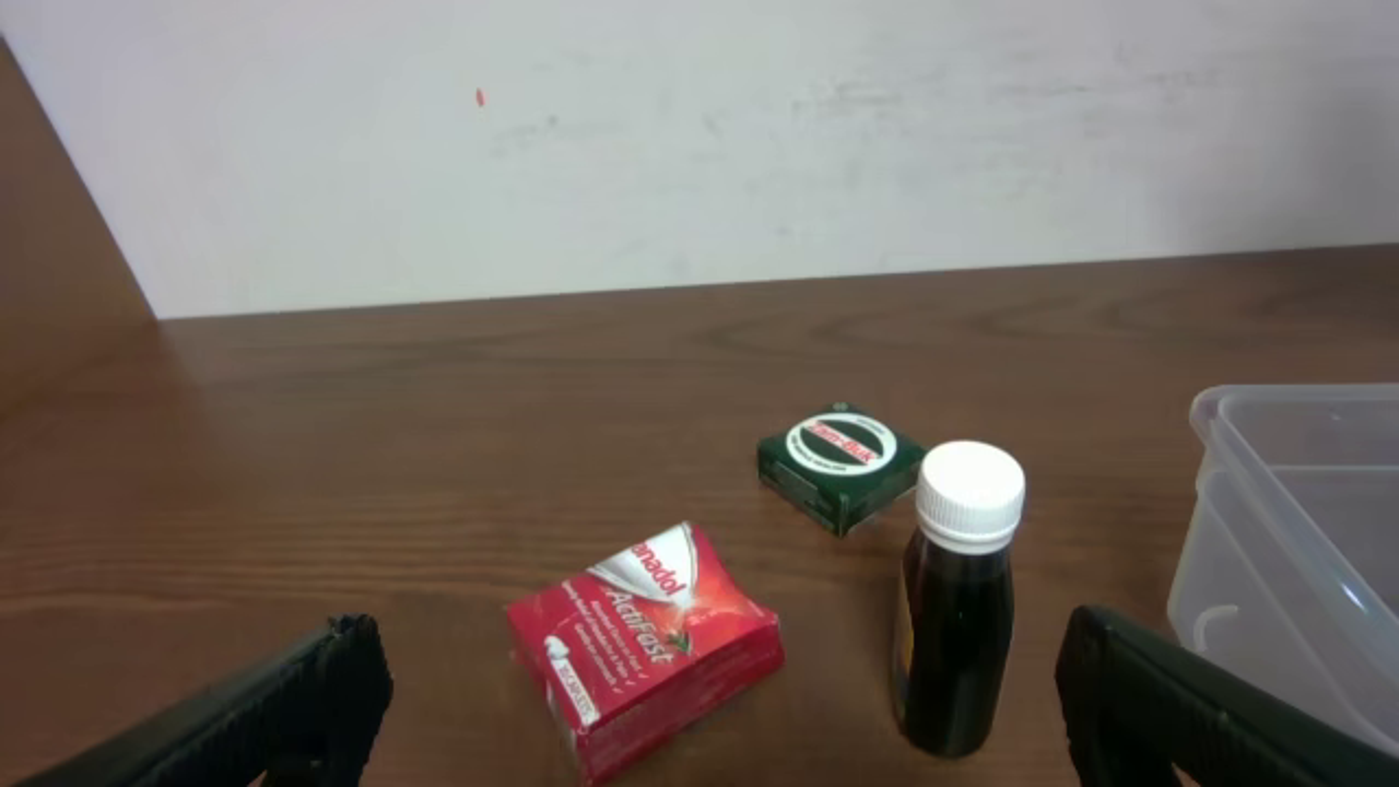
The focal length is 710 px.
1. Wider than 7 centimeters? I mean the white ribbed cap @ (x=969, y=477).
no
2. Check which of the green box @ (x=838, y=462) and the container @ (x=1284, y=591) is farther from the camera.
green box
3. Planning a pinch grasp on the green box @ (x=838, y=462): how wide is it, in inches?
2.5
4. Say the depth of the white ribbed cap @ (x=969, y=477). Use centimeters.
20.7
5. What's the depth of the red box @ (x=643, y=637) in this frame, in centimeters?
26.2
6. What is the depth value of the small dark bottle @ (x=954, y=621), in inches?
8.6
